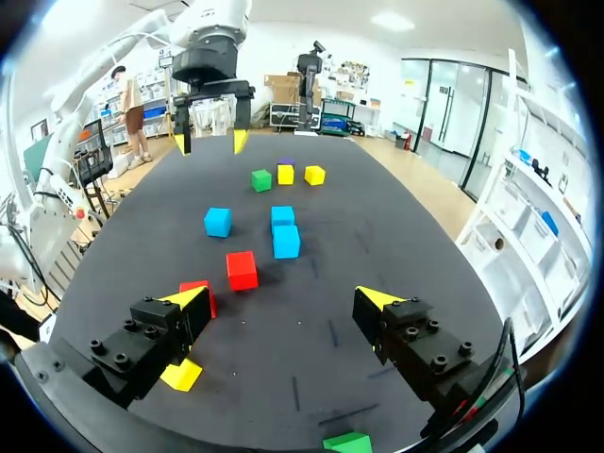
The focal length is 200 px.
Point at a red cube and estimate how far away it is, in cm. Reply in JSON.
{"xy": [242, 270], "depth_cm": 19.6}
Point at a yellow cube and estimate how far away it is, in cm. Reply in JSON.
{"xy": [181, 375], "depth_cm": 10.2}
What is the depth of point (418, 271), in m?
0.24
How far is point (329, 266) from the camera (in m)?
0.24
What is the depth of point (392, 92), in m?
3.62
